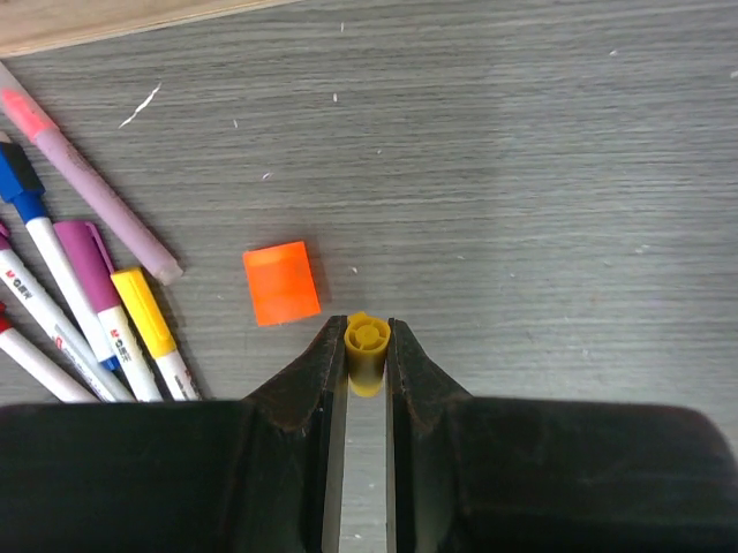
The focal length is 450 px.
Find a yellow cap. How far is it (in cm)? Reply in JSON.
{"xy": [129, 281], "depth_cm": 19.0}
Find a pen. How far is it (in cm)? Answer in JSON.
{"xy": [19, 106], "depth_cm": 18.4}
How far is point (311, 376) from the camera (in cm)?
9.4
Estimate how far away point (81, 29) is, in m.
0.18
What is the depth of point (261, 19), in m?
0.18
